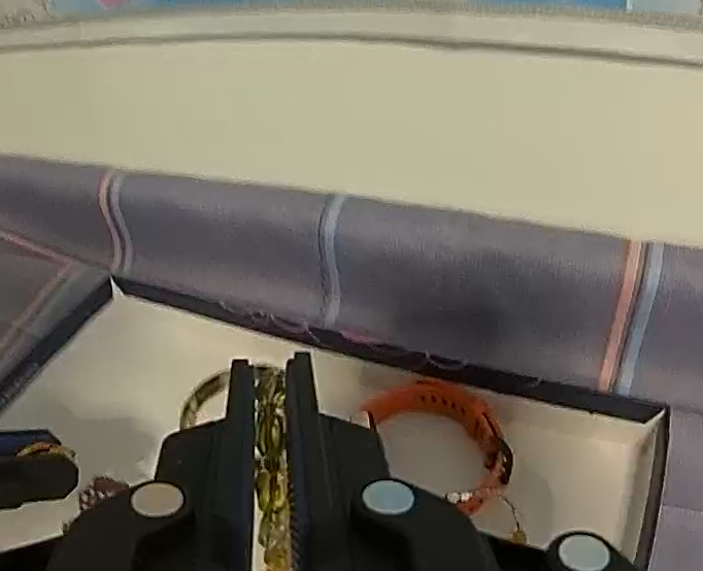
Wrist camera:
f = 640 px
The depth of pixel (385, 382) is 28.9 cm.
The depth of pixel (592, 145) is 27.9 cm.
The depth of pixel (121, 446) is 28.5 cm.
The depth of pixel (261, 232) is 37.0 cm.
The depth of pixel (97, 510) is 7.4 cm.
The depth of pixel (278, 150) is 35.8 cm.
